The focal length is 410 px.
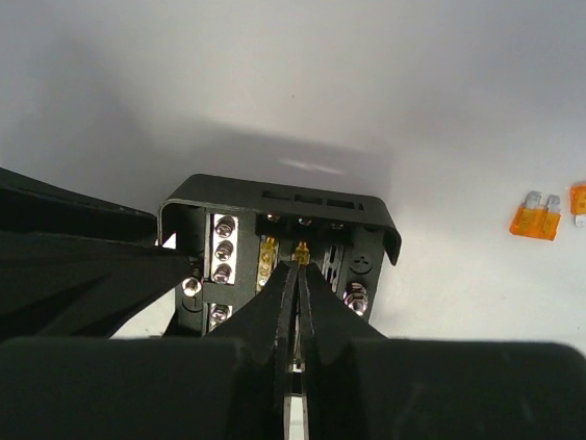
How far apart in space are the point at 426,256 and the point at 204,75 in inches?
4.74

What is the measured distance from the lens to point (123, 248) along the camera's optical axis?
0.142m

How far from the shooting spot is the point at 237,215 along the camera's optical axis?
0.501 feet

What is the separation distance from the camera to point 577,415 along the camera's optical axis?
1.17 inches

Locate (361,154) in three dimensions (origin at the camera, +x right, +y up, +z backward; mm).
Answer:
(28, 27, -166)

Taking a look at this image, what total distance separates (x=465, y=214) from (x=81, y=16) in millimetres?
170

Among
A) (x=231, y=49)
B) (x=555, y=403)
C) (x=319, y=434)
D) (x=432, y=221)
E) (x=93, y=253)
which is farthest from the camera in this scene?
(x=432, y=221)

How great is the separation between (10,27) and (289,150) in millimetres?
114

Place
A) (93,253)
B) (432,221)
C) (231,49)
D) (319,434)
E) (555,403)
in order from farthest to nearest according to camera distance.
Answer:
(432,221)
(231,49)
(93,253)
(319,434)
(555,403)

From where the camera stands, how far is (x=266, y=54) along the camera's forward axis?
15.3 cm

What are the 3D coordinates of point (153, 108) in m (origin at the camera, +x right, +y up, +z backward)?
(-0.055, 0.044, -0.163)

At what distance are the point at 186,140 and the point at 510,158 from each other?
0.432ft

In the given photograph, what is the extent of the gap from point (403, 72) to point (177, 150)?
3.72 inches

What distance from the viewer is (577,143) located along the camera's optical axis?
158 mm

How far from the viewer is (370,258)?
6.25 inches

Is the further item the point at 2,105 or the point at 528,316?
the point at 528,316

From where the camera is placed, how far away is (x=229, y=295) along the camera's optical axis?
0.166 meters

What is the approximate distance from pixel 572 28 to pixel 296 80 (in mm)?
101

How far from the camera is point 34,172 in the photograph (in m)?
0.178

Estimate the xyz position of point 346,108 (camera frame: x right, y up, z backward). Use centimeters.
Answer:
(2.1, 4.3, -15.9)

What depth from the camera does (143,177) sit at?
175 millimetres

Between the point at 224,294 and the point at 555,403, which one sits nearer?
the point at 555,403

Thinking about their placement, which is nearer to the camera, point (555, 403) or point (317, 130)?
point (555, 403)
